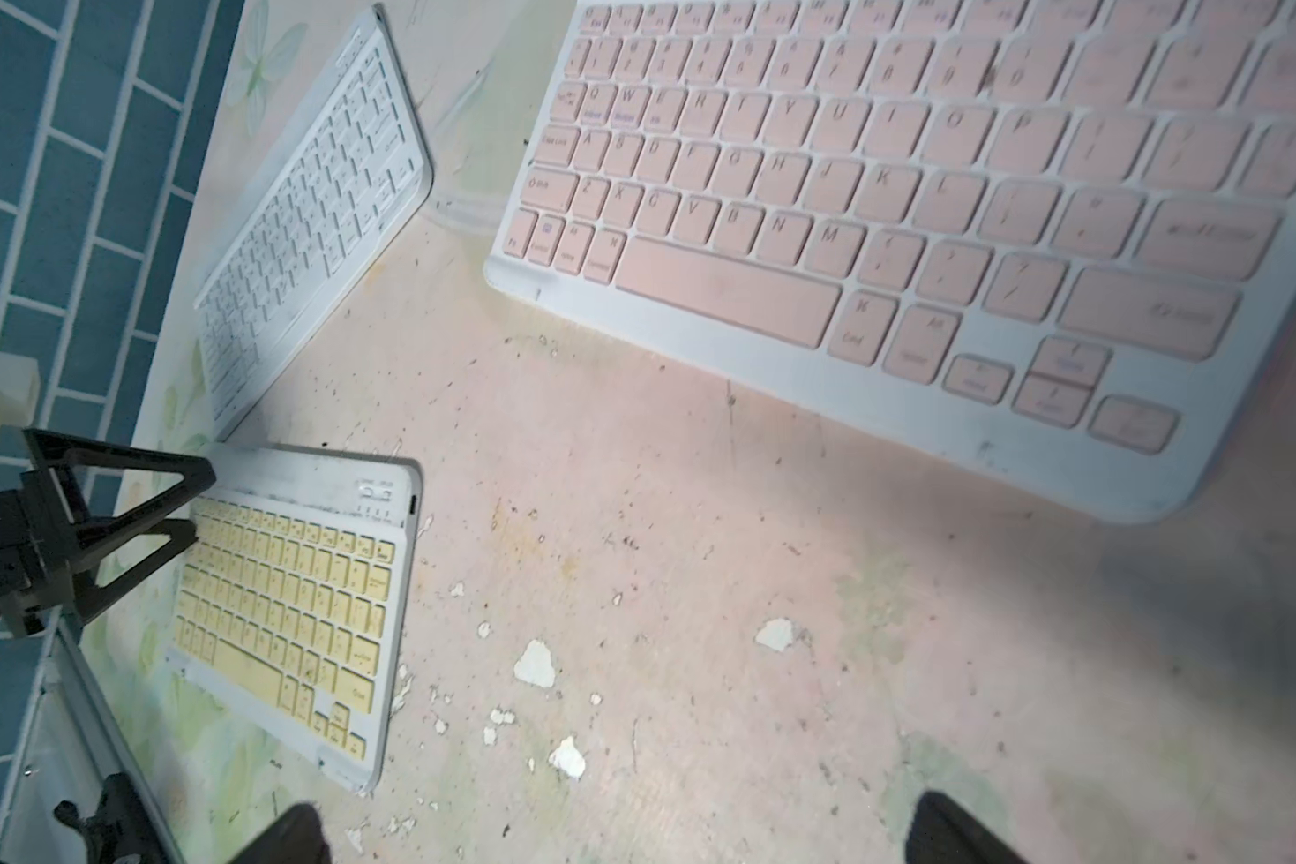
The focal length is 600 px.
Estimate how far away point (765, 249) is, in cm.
19.8
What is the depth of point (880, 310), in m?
0.176
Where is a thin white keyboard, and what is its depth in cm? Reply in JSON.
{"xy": [350, 186], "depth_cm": 36.1}
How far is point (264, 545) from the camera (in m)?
0.372
